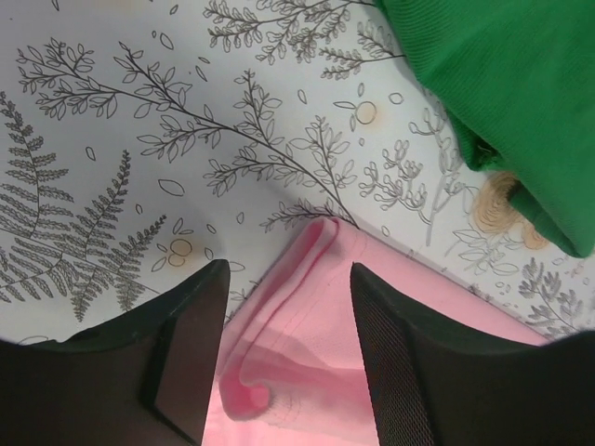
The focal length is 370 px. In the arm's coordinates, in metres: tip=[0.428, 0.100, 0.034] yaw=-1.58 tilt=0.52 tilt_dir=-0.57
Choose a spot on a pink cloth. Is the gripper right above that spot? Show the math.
Pink cloth: at (290, 387)
Going straight down, the gripper lands at: (276, 250)
Gap right in the picture ≈ 0.001 m
Gap up in the picture ≈ -0.065 m
Picture right, in the arm's axes = (cos(yaw), sin(yaw)) = (cos(-1.58), sin(-1.58)) = (-0.009, -1.000)
Picture up, in the arm's axes = (-sin(yaw), cos(yaw)) = (1.000, -0.009)
Move = gap right · picture right + gap up · picture up = 0.001 · (-0.009, -1.000) + (-0.065) · (1.000, -0.009) = (-0.065, 0.000) m
Target = tip + move = (0.428, 0.100) + (-0.065, 0.000) = (0.363, 0.100) m
Length of the move = √((-0.065)² + 0.000²) = 0.065 m
Lined up (within 0.02 m)? 0.065 ≥ 0.02, so no
